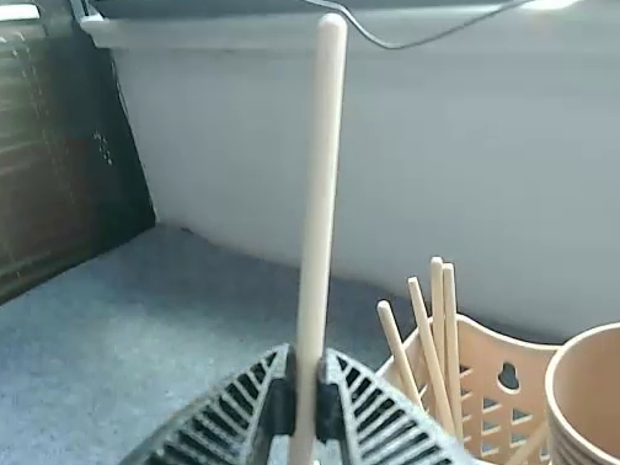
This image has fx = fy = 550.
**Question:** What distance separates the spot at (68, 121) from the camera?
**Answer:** around 697 mm

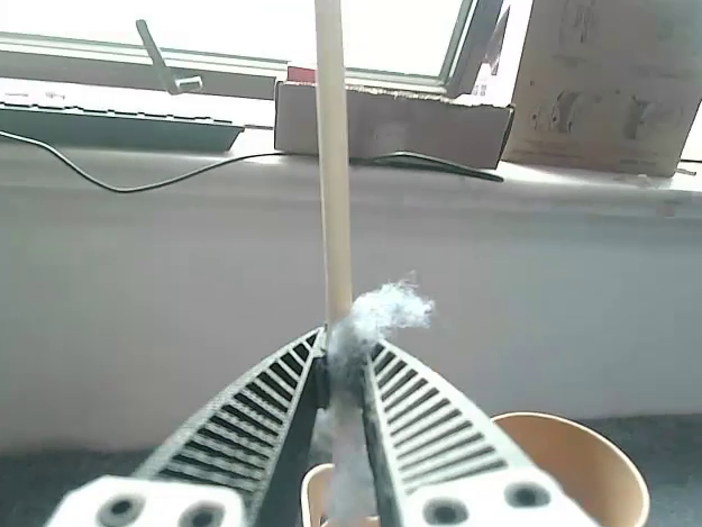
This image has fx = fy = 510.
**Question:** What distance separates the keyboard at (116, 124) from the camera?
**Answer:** around 364 mm

